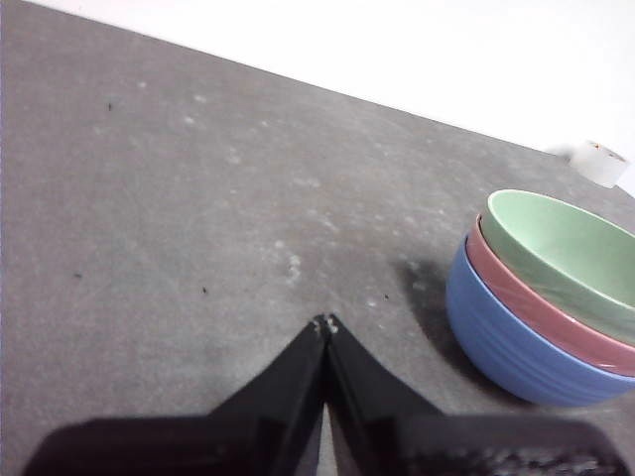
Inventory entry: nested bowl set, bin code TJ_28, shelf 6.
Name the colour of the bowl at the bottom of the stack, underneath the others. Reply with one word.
Blue
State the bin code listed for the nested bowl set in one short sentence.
The bin code is TJ_28.
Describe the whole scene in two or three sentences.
A stack of nested bowls in green, red and blue sits at the right side of a dark, speckled grey surface. A small white cylindrical object is near the far edge behind them, against a plain white background. The dark tips of a gripper show at the bottom of the picture.
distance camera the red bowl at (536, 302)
approx. 25.6 centimeters
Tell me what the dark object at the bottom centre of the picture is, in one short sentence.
It is the gripper, with its dark fingers pointing into the scene.
